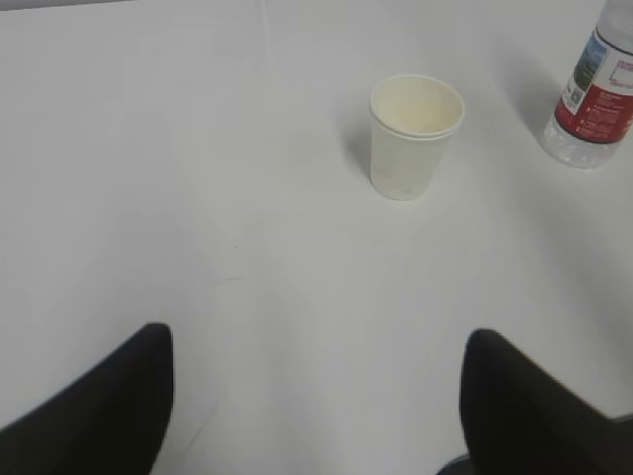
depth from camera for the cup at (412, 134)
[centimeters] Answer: Around 38.1 cm.
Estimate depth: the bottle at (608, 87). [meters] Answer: Maybe 0.417 m.
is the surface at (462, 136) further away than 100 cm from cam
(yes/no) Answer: no
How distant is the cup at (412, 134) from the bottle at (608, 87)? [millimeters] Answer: My estimate is 167 mm.
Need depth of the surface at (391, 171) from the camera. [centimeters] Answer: Around 42.5 cm.
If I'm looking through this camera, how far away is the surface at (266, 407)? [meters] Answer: Approximately 0.347 m.
